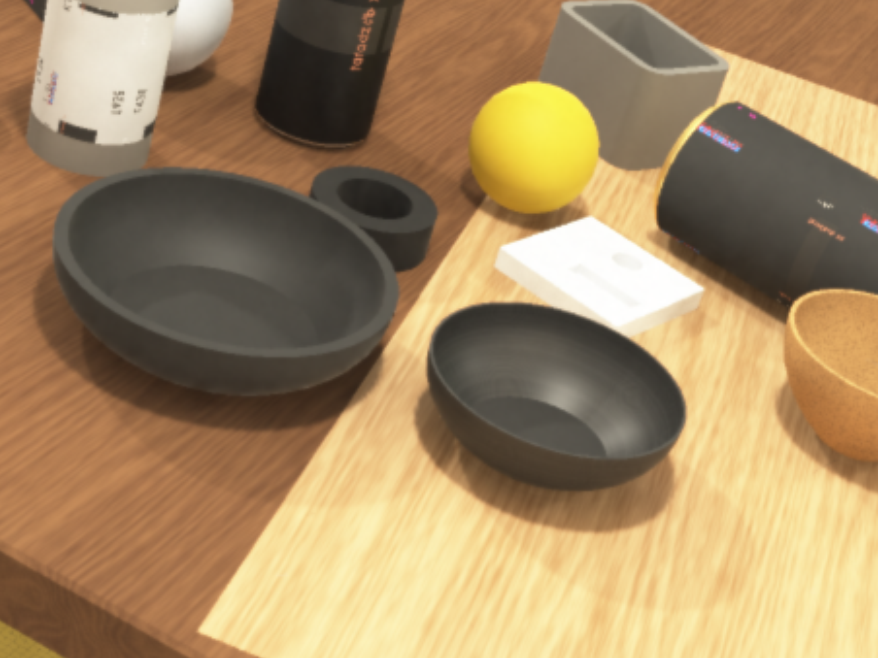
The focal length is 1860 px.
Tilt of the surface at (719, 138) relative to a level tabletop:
38 degrees
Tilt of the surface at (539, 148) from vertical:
26 degrees
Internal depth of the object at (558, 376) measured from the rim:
3 centimetres
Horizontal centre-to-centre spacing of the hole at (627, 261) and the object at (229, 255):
20 centimetres
